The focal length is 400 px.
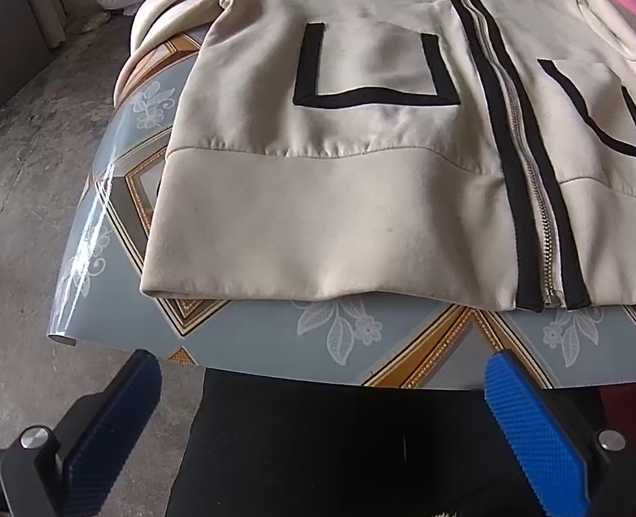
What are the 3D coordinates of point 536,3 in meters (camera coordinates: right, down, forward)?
(0.303, -0.350, 0.411)

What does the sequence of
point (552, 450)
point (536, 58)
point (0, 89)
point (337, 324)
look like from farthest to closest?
point (0, 89)
point (536, 58)
point (337, 324)
point (552, 450)

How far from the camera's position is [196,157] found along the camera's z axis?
0.231 meters

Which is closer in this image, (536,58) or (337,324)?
(337,324)

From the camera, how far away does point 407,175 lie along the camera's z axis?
228mm

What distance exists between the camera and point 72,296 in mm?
209

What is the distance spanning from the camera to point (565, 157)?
0.249 meters

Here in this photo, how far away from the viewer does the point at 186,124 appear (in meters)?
0.245

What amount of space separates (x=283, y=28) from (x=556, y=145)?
25.0cm

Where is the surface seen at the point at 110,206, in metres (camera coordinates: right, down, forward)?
(-0.132, -0.032, 0.231)

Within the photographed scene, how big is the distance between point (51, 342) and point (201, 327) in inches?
26.98

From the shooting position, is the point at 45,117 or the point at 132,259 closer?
the point at 132,259

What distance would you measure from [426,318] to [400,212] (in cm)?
5.9

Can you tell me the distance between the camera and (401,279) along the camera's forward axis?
0.636 ft

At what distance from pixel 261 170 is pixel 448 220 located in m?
0.112

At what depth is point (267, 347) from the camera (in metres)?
0.196

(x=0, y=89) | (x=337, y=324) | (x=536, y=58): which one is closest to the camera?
(x=337, y=324)

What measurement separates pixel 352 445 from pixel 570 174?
239 millimetres

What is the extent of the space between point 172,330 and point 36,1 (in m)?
1.562

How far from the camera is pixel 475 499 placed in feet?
0.695

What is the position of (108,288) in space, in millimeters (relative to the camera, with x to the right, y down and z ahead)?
(-120, 18, 206)

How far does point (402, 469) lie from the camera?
0.765 ft

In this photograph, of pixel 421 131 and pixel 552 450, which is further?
pixel 421 131
